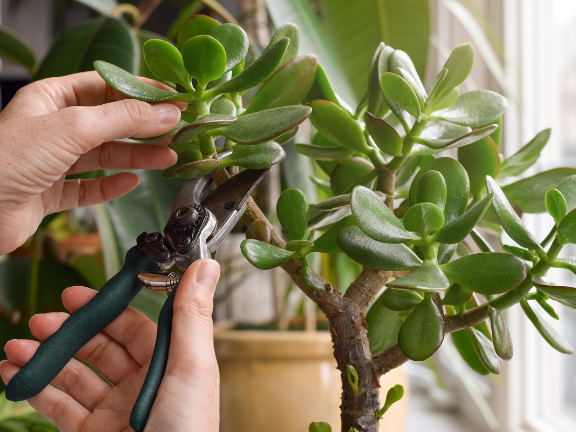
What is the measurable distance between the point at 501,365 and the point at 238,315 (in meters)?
1.38

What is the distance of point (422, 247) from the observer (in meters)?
0.37

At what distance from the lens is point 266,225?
436 mm

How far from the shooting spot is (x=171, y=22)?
229cm

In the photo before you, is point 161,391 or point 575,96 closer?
point 161,391

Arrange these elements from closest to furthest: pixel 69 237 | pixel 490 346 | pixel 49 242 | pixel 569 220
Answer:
1. pixel 569 220
2. pixel 490 346
3. pixel 49 242
4. pixel 69 237

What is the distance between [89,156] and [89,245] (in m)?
1.19

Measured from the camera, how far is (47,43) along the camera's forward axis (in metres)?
2.70

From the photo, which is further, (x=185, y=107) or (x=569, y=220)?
(x=185, y=107)

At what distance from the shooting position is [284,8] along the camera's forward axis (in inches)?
32.7

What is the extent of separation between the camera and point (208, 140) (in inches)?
16.1

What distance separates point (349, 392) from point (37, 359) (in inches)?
9.5

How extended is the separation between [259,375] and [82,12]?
2.34m

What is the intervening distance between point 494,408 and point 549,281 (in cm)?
90

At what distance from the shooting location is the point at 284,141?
1.51ft

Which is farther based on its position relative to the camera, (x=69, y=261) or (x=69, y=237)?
(x=69, y=237)

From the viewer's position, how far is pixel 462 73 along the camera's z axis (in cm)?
39

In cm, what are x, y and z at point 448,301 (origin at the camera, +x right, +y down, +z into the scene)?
(12, 6, 40)

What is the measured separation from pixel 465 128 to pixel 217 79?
206mm

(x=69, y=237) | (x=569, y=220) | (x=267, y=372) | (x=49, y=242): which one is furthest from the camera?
(x=69, y=237)

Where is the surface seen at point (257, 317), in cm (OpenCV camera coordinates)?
(-10, 33, 169)

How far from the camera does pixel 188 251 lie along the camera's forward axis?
399 mm

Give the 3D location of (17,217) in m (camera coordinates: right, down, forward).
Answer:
(-0.27, 0.00, 0.52)
